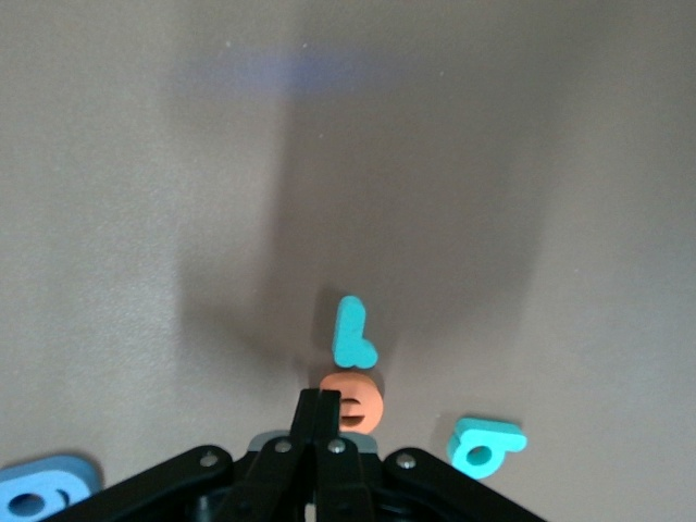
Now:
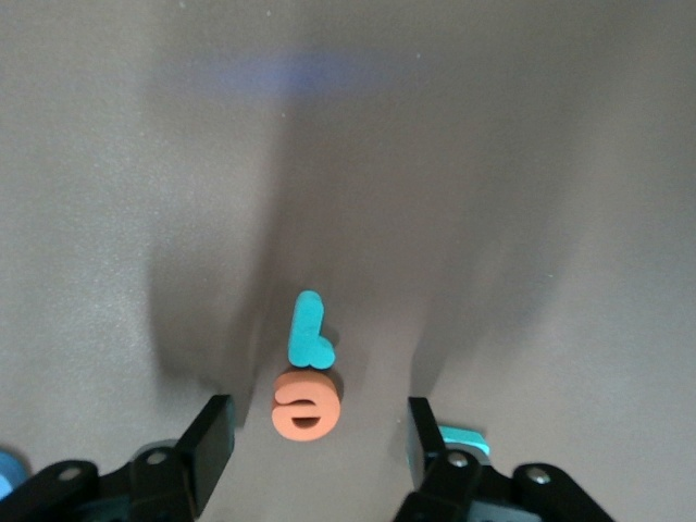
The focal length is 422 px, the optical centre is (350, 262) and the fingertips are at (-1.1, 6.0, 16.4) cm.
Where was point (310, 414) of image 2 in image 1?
[355, 412]
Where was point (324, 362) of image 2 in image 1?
[368, 362]
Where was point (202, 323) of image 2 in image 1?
[249, 327]
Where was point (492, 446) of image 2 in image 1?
[527, 436]
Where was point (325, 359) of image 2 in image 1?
[369, 359]
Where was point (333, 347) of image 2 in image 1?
[375, 348]
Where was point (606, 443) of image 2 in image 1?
[640, 430]
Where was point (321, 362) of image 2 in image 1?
[365, 362]
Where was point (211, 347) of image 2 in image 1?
[255, 348]
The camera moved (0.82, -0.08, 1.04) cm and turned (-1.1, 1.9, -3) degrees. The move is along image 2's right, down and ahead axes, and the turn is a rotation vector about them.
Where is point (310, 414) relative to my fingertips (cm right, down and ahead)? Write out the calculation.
In image 1: (355, 412)
Lens distortion: small
Without the rotation = (355, 412) rotated by (1.1, -1.9, 3) degrees = (333, 403)
Disparity in x = 333 - 310 = 23 px
Pixels from centre = 333 - 350 = -17 px
Depth = (focal length * move right - pixels from centre * move ahead) / disparity = (422 * 0.82 - (-17) * 1.04) / 23 = (346.04 - (-17.68)) / 23 = 363.72 / 23 = 15.8 cm
Right of the camera = (x - centre x) * depth / focal length = (310 - 350) * 15.8 / 422 = -1.5 cm
Down from the camera = (y - centre y) * depth / focal length = (414 - 262) * 15.8 / 422 = 5.7 cm
Offset = (right, down, depth) - fingertips = (-1.5, 5.7, 15.8) - (-1.1, 6.0, 16.4) = (-0.4, -0.3, -0.6) cm
Is that point where the fingertips would close? yes
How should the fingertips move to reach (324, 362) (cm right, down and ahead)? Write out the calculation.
In image 1: (368, 362)
Lens distortion: small
Without the rotation = (368, 362) rotated by (1.1, -1.9, 3) degrees = (349, 354)
Disparity in x = 349 - 324 = 25 px
Pixels from centre = 349 - 350 = -1 px
Depth = (focal length * move right - pixels from centre * move ahead) / disparity = (422 * 0.82 - (-1) * 1.04) / 25 = (346.04 - (-1.04)) / 25 = 347.08 / 25 = 13.9 cm
Right of the camera = (x - centre x) * depth / focal length = (324 - 350) * 13.9 / 422 = -0.9 cm
Down from the camera = (y - centre y) * depth / focal length = (362 - 262) * 13.9 / 422 = 3.3 cm
Offset = (right, down, depth) - fingertips = (-0.9, 3.3, 13.9) - (-1.1, 6.0, 16.4) = (0.2, -2.7, -2.5) cm
Is that point where the fingertips would close? no
